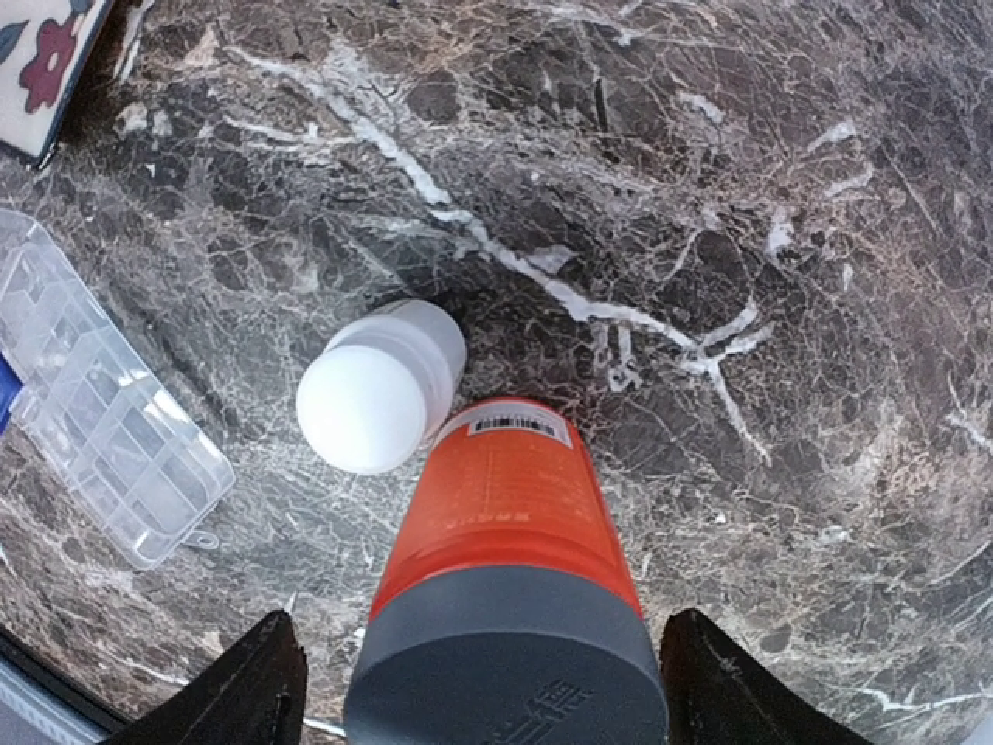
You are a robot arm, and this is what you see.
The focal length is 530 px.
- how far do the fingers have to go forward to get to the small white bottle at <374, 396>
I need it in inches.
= 1.2
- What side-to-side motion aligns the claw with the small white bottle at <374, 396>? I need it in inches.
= left: 0.9
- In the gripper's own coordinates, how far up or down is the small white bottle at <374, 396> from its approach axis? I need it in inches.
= up: 1.5
